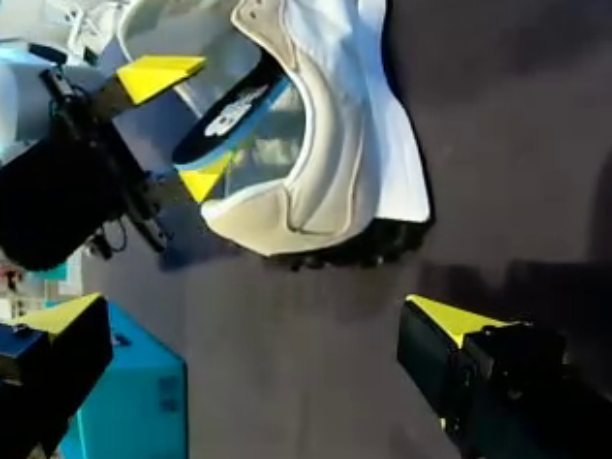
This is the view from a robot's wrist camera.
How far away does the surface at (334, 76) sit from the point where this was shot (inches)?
8.1 inches
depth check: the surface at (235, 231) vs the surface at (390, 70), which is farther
The surface at (390, 70)
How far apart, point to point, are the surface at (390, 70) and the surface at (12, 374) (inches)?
10.2 inches
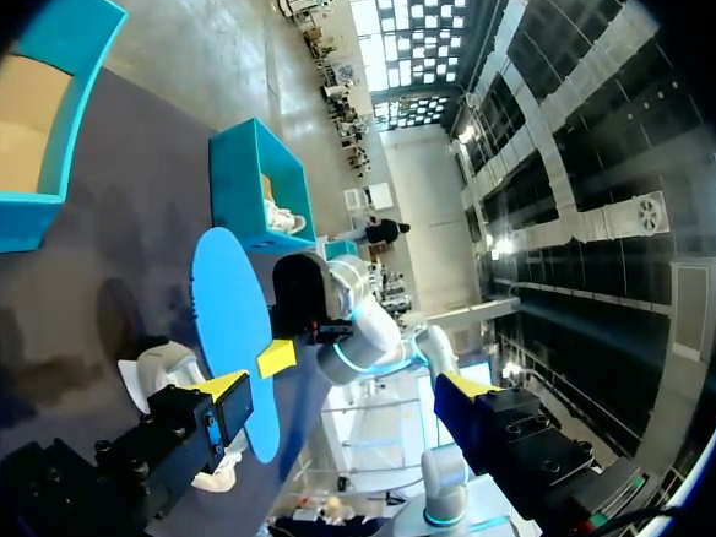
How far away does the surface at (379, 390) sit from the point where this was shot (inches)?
165.7 inches
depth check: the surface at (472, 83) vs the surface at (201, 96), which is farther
The surface at (472, 83)
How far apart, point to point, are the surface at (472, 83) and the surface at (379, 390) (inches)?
337.1 inches
